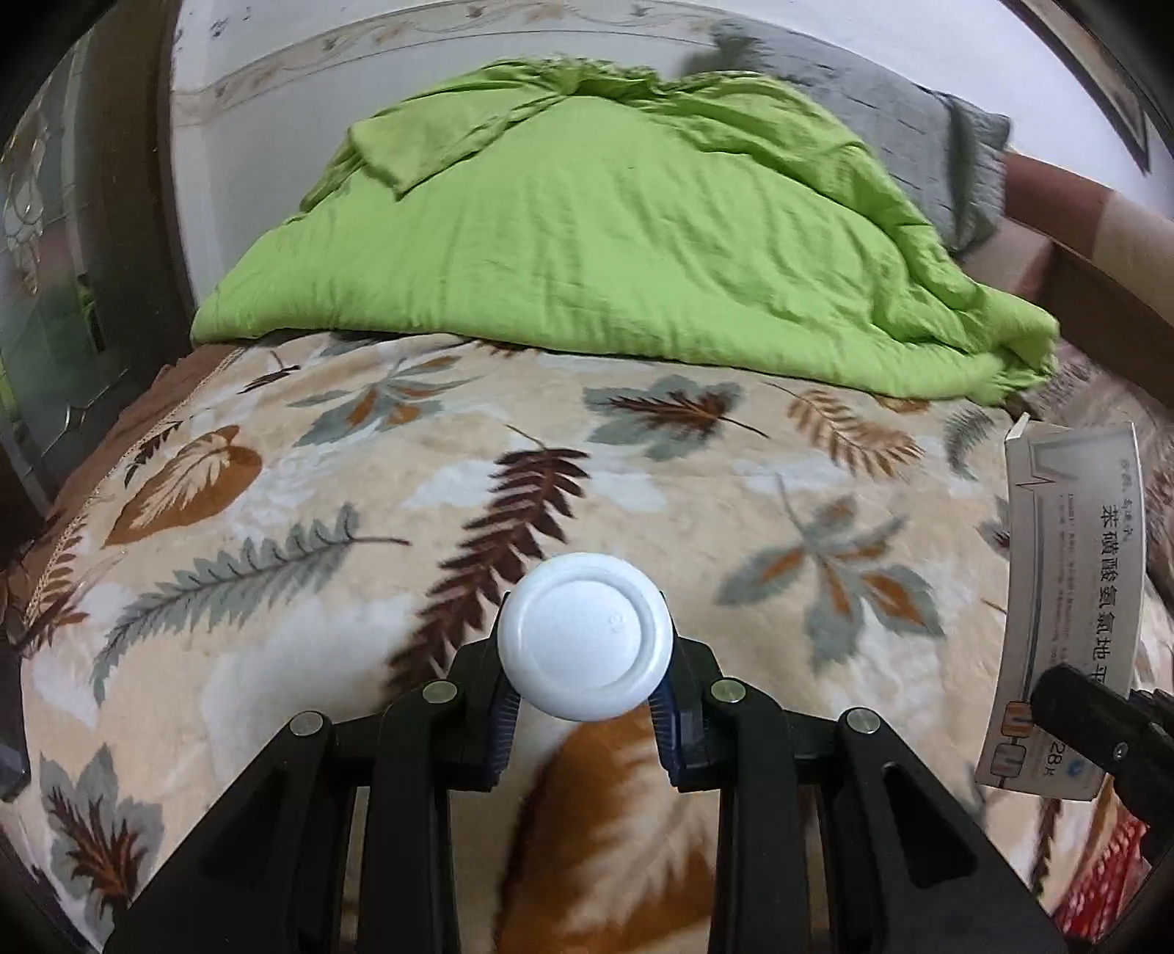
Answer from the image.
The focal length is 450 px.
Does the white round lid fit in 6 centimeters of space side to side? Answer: Yes
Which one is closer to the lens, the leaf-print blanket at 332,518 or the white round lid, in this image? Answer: The white round lid
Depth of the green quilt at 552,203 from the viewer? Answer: ~43.4 centimeters
